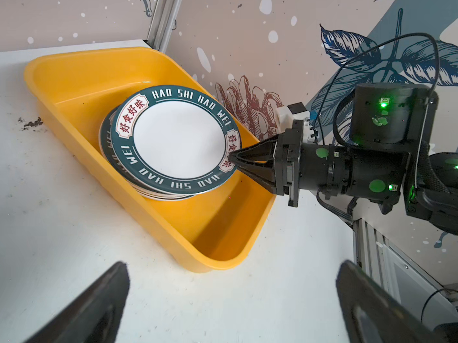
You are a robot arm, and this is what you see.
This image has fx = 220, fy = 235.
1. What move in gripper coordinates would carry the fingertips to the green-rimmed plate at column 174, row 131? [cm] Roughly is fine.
Left by 8 cm, down by 4 cm and forward by 24 cm
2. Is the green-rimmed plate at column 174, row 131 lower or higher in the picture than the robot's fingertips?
Higher
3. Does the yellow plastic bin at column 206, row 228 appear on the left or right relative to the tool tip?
Left
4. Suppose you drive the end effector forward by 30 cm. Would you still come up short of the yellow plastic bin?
No
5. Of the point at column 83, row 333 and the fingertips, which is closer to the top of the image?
The fingertips
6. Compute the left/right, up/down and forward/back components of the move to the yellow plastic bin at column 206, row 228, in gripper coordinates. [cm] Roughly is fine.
Left by 4 cm, down by 17 cm and forward by 18 cm
